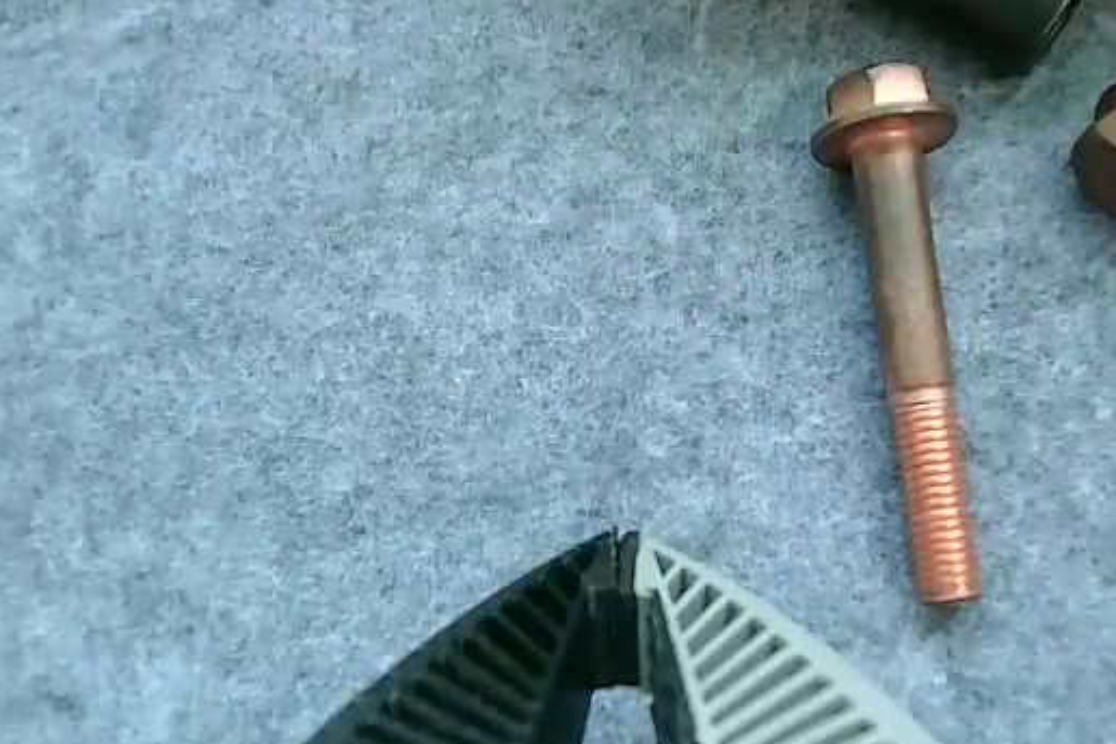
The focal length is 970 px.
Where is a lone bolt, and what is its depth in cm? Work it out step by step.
Pixel: (907, 325)
Edges: (879, 65), (904, 512)
Size in the image = √((904 - 879)² + (512 - 65)²) = 448 px
Real size ≈ 6.1 cm
Distance from the camera = focal length × real size / size in the image = 970 × 6.1 / 448 = 13.2 cm
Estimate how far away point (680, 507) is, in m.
0.141
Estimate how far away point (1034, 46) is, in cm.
13.6
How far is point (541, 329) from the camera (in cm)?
14.8
